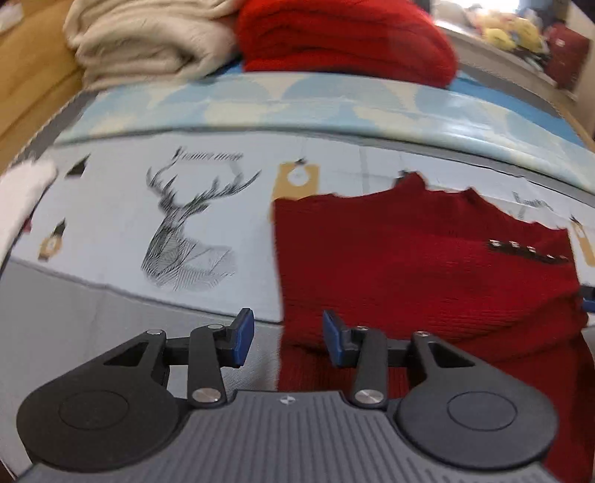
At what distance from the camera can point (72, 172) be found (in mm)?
432

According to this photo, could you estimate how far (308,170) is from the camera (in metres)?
0.41

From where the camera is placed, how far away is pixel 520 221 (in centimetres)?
34.2

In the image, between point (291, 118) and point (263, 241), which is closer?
point (263, 241)

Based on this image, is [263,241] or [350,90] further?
[350,90]

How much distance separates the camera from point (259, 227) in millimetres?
346

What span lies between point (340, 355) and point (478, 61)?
136.2cm

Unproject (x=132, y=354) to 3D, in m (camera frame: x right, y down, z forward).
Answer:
(-0.054, 0.036, 0.078)

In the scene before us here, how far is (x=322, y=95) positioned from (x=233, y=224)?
0.39 meters

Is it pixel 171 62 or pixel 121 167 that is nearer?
pixel 121 167

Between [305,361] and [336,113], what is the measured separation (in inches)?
17.74

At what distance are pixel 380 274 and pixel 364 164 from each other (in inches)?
8.18

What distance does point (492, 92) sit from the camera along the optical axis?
0.65 m

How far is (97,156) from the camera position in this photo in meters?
0.46

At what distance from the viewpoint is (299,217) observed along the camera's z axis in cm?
32.0

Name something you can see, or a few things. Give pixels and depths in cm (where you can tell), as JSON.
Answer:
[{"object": "small dark red knit garment", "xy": [416, 256], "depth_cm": 30.9}, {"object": "blue patterned sheet", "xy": [297, 104], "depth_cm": 51.5}, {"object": "white cloth", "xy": [22, 200]}]

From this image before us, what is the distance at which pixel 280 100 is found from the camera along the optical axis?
1.740 feet

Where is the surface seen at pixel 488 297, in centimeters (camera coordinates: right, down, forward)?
(22.8, 5.5, 25.9)
